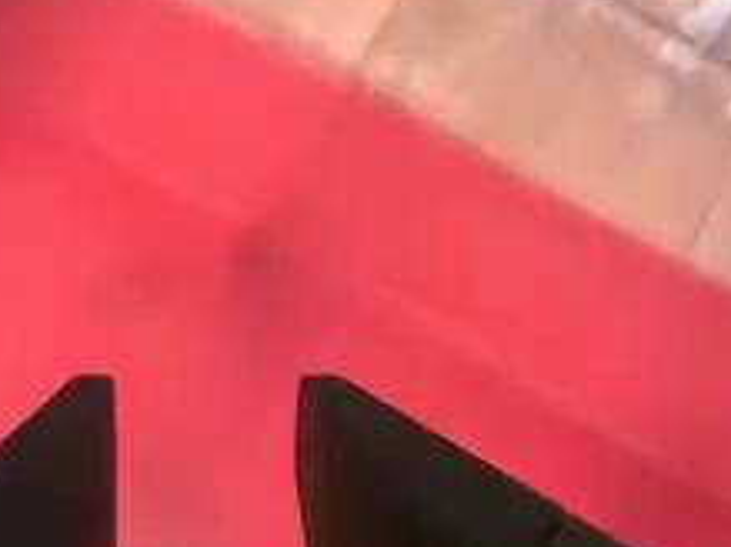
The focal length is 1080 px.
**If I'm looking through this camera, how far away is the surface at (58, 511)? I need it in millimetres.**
Approximately 72 millimetres.

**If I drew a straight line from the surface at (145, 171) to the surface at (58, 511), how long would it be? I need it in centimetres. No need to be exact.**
Approximately 19 centimetres.

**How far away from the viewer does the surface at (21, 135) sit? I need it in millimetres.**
Approximately 247 millimetres.

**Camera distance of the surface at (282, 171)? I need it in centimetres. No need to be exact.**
Approximately 26 centimetres.

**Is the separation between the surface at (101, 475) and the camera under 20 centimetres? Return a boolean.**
True

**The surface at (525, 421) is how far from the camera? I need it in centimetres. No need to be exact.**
Approximately 25 centimetres.

